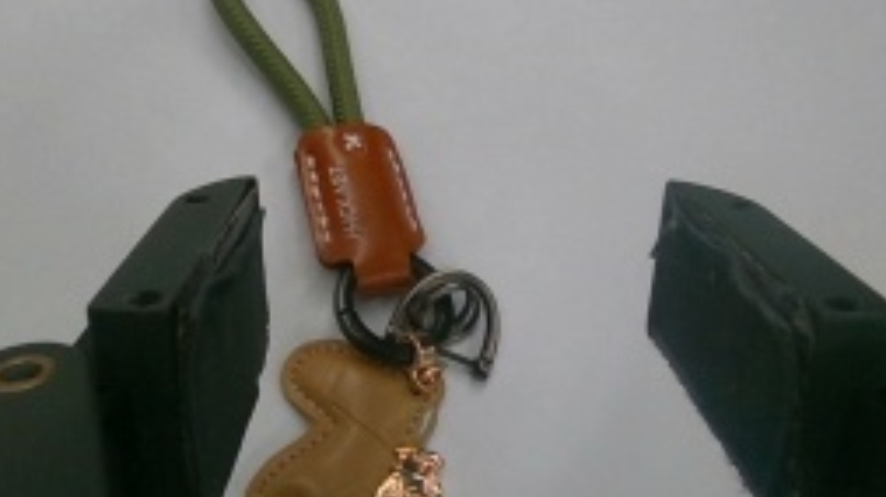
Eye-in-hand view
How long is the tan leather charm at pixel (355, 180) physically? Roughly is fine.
4 cm.
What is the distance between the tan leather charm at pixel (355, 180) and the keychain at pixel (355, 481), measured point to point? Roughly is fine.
7 cm.
